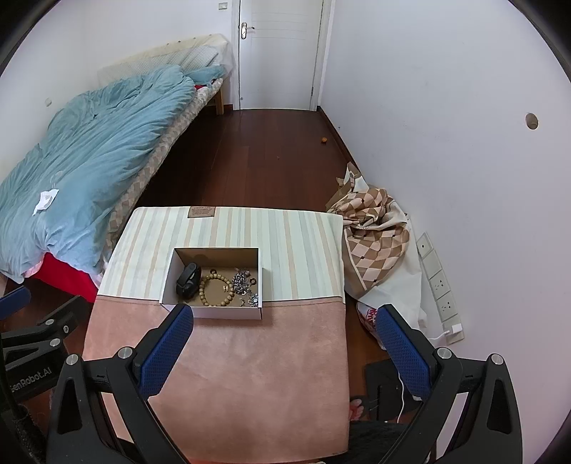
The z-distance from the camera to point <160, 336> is 7.8 cm.
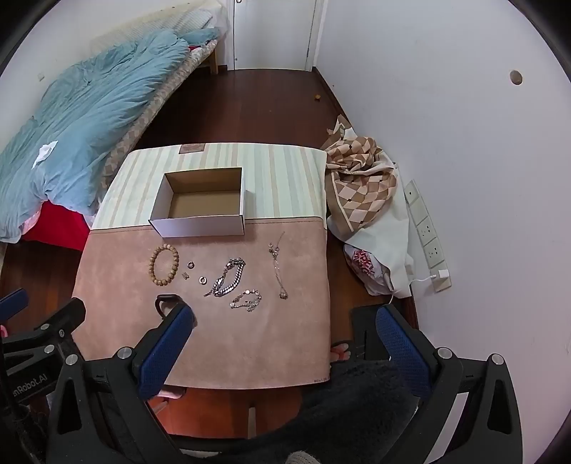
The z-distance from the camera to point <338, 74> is 134.3 cm.
